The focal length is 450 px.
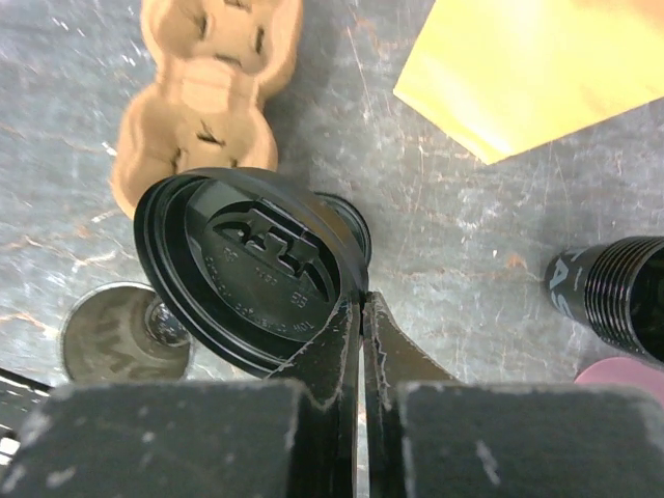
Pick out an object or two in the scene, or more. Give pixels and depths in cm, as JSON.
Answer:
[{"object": "black lid", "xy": [241, 260], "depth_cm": 17.1}]

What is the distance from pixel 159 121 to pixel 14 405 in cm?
28.1

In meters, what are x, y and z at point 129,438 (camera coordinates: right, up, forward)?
(-0.014, -0.013, 0.033)

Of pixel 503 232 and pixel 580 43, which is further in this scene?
pixel 503 232

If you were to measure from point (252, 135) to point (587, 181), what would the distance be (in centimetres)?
31.2

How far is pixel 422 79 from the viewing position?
33.3cm

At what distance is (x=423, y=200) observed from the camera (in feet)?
1.338

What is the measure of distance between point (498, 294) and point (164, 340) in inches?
11.56

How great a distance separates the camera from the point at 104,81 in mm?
398

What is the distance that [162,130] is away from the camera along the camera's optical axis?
343 mm

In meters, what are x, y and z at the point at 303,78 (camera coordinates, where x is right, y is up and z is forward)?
(-0.025, 0.152, 0.401)

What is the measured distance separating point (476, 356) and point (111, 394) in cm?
42.0

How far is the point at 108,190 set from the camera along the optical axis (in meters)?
0.402

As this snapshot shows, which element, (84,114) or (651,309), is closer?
(651,309)

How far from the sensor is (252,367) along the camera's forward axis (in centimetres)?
18.5

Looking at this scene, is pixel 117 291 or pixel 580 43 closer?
pixel 580 43

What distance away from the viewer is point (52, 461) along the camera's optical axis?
32 millimetres

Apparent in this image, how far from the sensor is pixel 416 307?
0.412 m
